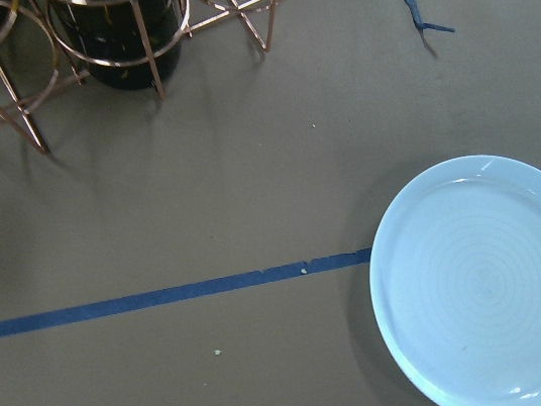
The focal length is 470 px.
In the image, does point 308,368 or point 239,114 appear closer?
point 308,368

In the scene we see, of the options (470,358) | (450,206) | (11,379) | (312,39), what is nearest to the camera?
(11,379)

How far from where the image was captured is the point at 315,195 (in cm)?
33.9

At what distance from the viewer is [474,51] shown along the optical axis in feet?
1.27

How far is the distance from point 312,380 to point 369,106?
206 millimetres

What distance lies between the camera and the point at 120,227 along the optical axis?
32.1 centimetres

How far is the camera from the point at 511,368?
31.6cm

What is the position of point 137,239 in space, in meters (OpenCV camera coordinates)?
(-0.089, 0.025, 0.320)

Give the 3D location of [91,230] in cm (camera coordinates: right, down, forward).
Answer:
(-11.9, 1.9, 31.9)

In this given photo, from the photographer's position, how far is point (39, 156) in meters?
0.33

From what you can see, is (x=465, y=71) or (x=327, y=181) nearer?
(x=327, y=181)

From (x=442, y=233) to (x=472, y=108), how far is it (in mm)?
110

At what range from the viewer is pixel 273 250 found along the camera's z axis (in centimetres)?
32.6

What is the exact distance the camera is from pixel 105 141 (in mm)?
336

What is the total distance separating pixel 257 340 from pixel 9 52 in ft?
0.88

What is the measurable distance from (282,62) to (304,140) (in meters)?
0.07

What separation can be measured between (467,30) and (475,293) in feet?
0.72

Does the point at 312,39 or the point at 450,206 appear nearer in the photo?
the point at 450,206

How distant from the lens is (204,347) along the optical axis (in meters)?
0.31

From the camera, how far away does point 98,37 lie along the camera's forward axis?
30.6cm

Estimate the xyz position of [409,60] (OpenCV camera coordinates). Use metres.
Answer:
(0.112, -0.115, 0.377)

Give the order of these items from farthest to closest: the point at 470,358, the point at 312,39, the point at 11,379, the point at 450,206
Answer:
1. the point at 312,39
2. the point at 450,206
3. the point at 470,358
4. the point at 11,379

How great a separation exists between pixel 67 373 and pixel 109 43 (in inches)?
8.27
